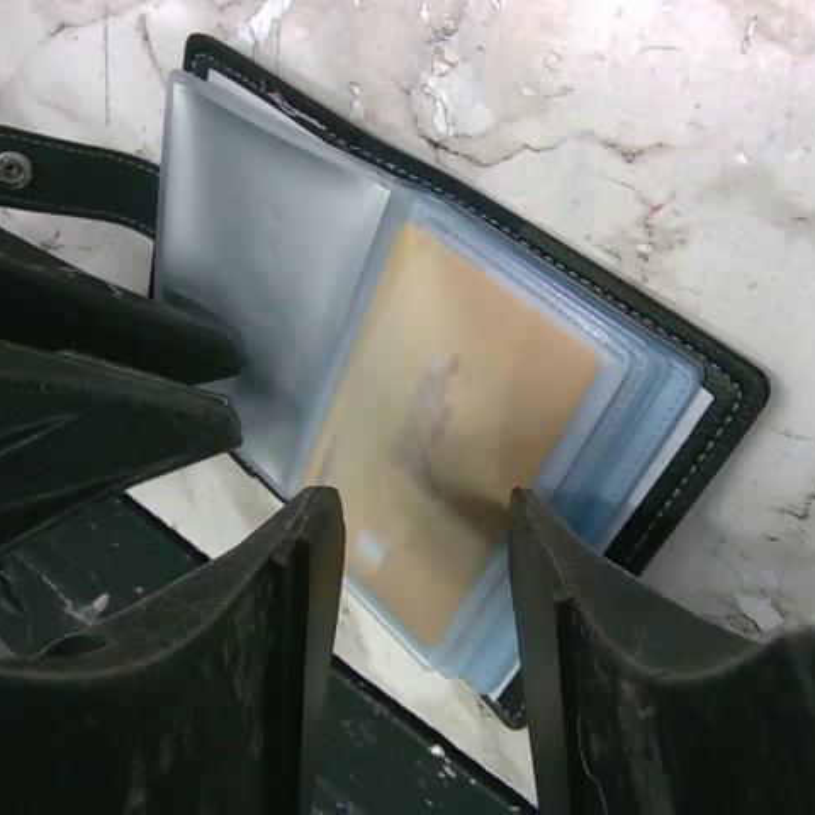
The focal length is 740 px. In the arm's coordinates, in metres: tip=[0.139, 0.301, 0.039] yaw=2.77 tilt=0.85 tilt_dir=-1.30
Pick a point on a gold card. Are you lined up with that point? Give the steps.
Gold card: pixel (467, 377)
Where the gripper would land if lowered vertically: (472, 479)
Error right in the picture: about -0.001 m
Error up in the picture: about 0.023 m
Picture right, in the arm's axes = (cos(yaw), sin(yaw)) = (cos(2.77), sin(2.77)) = (-0.932, 0.363)
Picture up, in the arm's axes = (-sin(yaw), cos(yaw)) = (-0.363, -0.932)
Move = error right * picture right + error up * picture up = -0.001 * (-0.932, 0.363) + 0.023 * (-0.363, -0.932) = (-0.007, -0.022) m
New position = tip + move = (0.139, 0.301) + (-0.007, -0.022) = (0.132, 0.279) m
Length of the move = sqrt((-0.007)^2 + (-0.022)^2) = 0.023 m
Lined up (within 0.02 m)? 0.023 >= 0.02, so no
